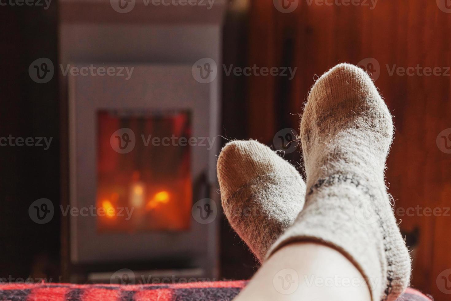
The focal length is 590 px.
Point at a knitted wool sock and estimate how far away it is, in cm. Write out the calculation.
Location: (258, 193)
Edge pixels: (243, 141), (273, 242)
Size in the image = √((273 - 243)² + (242 - 141)²) = 105 px
Physical size ≈ 15.0 cm
Depth = focal length · physical size / size in the image = 590 · 15.0 / 105 = 84.3 cm
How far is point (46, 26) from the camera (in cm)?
113.2
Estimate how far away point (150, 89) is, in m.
1.083
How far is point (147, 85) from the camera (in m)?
1.083
